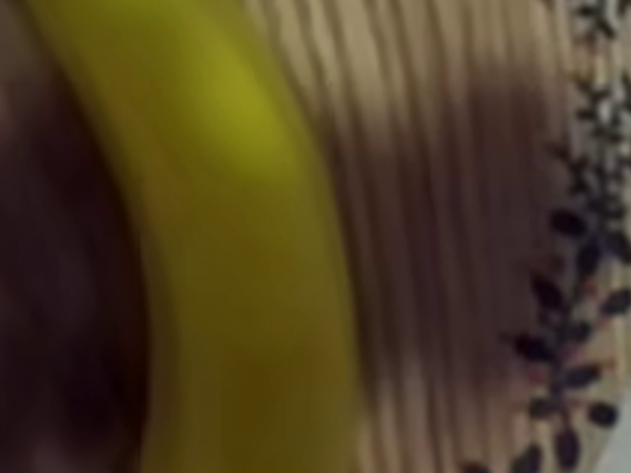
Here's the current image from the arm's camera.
the depth at the banana at pixel (222, 303) (cm)? No need to be exact.
Answer:
16 centimetres.
Is the distance from the camera to the spot at (228, 106) smaller than the distance from the camera to the spot at (432, 82)? Yes or no?
Answer:
Yes.
How far does the spot at (471, 55) lie from the point of view of this shot (cm)? No need to be exact.
Answer:
20 centimetres.
